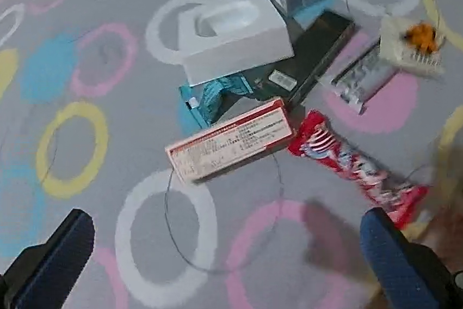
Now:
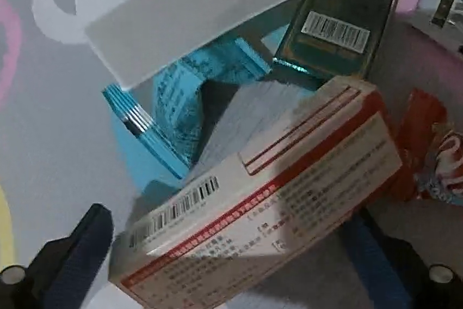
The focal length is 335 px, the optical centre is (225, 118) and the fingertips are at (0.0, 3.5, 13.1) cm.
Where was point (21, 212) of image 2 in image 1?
[116, 136]
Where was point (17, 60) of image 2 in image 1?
[131, 62]
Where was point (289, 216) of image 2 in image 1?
[239, 139]
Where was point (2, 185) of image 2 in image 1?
[107, 123]
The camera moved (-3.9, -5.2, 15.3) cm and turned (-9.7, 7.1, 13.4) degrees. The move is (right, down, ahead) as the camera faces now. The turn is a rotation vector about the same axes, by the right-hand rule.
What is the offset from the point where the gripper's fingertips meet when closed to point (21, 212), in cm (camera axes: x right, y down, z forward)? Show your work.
In image 1: (116, 136)
Lens distortion: too large to triangulate
Estimated depth: about 13.6 cm
Right of the camera: about -9.9 cm
Down from the camera: about 4.6 cm
Offset = (right, down, depth) - fingertips = (-9.9, 4.6, 13.6) - (0.0, 3.5, 13.1) = (-9.9, 1.1, 0.5) cm
Between the fingers? no
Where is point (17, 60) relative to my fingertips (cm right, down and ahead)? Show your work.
In image 1: (131, 62)
Lens distortion: too large to triangulate
Estimated depth: about 16.1 cm
Right of the camera: about -11.8 cm
Down from the camera: about -3.3 cm
Offset = (right, down, depth) - fingertips = (-11.8, -3.3, 16.1) - (0.0, 3.5, 13.1) = (-11.8, -6.8, 3.0) cm
Between the fingers? no
